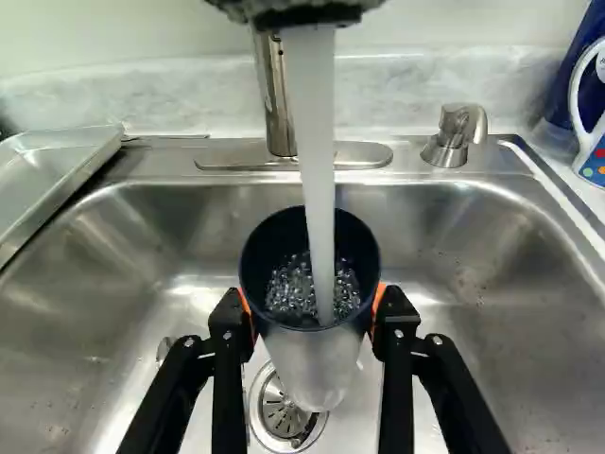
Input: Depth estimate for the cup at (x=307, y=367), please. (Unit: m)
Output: 0.118
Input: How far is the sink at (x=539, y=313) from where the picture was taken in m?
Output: 0.216
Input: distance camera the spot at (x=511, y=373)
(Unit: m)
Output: 0.242
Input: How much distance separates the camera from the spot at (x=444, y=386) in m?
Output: 0.101
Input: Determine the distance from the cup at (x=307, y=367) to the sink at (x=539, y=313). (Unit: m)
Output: 0.244
